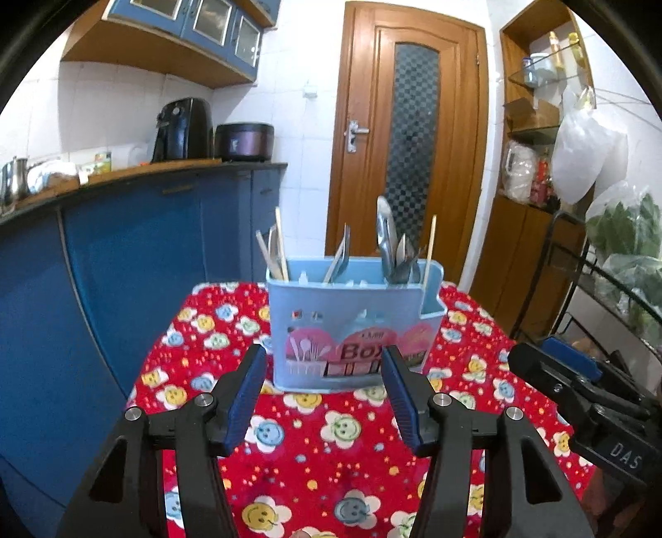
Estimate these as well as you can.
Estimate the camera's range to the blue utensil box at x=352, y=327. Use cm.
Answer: 23.6
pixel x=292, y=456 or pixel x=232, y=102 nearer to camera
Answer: pixel x=292, y=456
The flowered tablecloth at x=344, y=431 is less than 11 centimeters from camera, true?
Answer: Nope
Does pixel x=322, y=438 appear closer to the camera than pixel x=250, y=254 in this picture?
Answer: Yep
